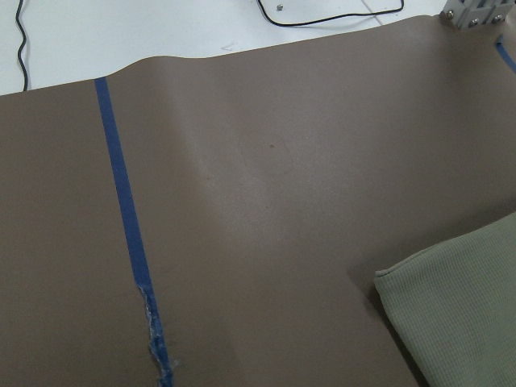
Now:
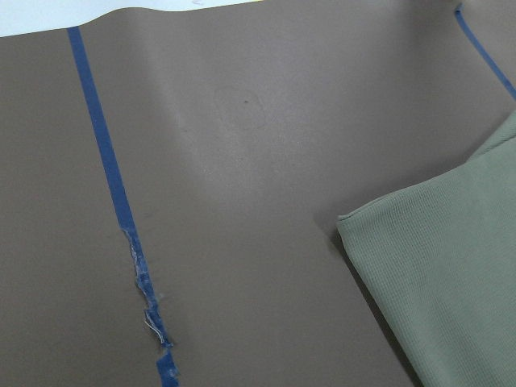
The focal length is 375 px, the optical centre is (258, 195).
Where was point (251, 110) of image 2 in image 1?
[277, 155]
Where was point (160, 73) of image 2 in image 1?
[183, 120]
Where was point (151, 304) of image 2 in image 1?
[165, 373]
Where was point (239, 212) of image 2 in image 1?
[264, 267]
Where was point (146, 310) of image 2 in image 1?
[159, 380]
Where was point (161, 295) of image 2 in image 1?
[176, 362]
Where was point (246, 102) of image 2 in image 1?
[272, 147]
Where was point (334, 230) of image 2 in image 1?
[372, 287]
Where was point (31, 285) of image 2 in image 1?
[39, 349]
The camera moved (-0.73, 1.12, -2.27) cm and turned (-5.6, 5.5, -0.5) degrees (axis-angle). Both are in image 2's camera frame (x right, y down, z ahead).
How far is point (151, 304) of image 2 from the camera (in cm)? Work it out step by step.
Same point in image 1: (165, 373)
Lens distortion: small
Without the rotation = (165, 373) rotated by (5.6, -5.5, 0.5) degrees = (129, 333)
Disparity in y = 333 − 304 = 29 px
Pixels from centre = 333 − 195 = 138 px
Depth = (focal length × move down − pixels from centre × move ahead) / disparity = (375 × 1.12 − 138 × (-2.27)) / 29 = (420 − (-313.26)) / 29 = 733.26 / 29 = 25.3 cm
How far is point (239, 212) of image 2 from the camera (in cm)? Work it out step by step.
Same point in image 1: (264, 267)
Lens distortion: small
Without the rotation = (264, 267) rotated by (5.6, -5.5, 0.5) degrees = (228, 230)
Disparity in y = 230 − 212 = 18 px
Pixels from centre = 230 − 195 = 35 px
Depth = (focal length × move down − pixels from centre × move ahead) / disparity = (375 × 1.12 − 35 × (-2.27)) / 18 = (420 − (-79.45)) / 18 = 499.45 / 18 = 27.7 cm
